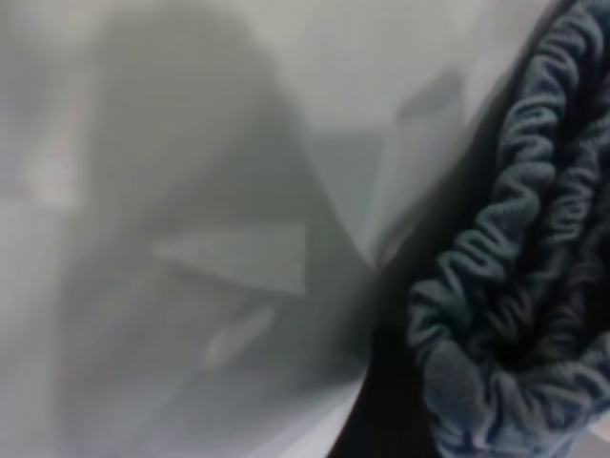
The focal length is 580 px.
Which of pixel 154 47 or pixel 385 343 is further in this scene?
pixel 385 343

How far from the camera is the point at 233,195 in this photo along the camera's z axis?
88mm

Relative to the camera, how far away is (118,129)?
0.069 meters

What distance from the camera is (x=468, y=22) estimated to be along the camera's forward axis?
0.359ft

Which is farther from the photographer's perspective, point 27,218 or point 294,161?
point 294,161

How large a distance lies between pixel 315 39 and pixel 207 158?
23 mm

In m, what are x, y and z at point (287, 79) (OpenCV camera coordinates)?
(-0.003, -0.023, 0.084)

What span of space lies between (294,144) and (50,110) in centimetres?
3.9

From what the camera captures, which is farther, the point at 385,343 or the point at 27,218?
the point at 385,343

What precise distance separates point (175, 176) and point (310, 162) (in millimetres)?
26

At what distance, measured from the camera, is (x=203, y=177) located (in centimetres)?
8.2

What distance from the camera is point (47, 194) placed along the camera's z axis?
2.65 inches

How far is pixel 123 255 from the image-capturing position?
0.261ft

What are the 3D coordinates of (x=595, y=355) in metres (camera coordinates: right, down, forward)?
(0.051, 0.021, 0.105)

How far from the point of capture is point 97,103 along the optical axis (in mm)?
66

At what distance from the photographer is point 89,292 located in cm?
7.9

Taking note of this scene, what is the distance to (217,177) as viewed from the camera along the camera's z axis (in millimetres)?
84

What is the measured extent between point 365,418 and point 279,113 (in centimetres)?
4.8

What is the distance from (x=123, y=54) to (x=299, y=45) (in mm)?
27

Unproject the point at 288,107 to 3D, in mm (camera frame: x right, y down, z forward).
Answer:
(-3, -19, 87)
